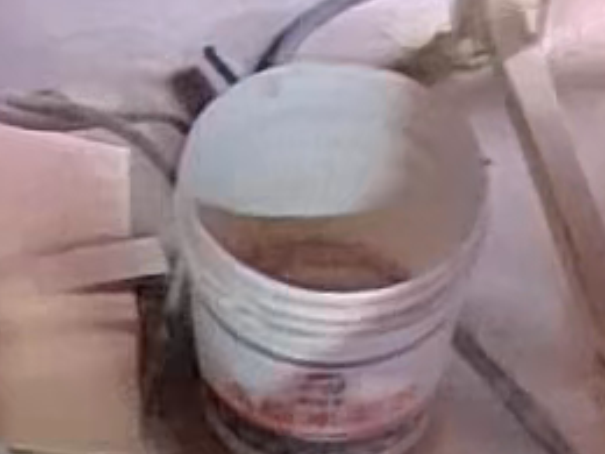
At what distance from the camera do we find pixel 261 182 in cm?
159.2

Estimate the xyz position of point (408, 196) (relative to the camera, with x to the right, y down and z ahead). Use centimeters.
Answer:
(11.6, -3.3, 160.4)

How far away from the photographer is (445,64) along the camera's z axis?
2.051m

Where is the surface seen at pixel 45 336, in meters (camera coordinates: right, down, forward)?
(-0.283, 0.120, 1.642)

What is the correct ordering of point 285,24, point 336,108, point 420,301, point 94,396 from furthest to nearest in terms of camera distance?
point 285,24 → point 94,396 → point 336,108 → point 420,301

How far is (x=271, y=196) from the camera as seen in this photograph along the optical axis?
5.296 feet

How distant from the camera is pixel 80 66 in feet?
6.733

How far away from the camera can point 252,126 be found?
1.524m

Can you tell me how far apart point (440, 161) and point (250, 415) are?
336 millimetres

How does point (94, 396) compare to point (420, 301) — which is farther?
point (94, 396)

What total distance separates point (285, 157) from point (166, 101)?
443 mm

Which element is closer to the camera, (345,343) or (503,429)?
(345,343)

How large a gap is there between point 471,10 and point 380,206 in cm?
51.4

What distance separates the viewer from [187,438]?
5.301 ft

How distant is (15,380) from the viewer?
161.6cm

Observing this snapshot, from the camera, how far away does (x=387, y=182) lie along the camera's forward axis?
1597 mm

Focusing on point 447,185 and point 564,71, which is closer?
point 447,185

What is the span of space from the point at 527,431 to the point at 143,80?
732 millimetres

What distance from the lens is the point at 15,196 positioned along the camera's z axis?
1842 mm

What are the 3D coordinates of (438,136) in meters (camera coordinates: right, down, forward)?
(0.143, -0.095, 1.526)

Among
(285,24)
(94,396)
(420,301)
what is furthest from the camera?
(285,24)

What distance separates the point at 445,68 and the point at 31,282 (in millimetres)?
693

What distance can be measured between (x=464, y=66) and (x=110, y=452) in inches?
31.27
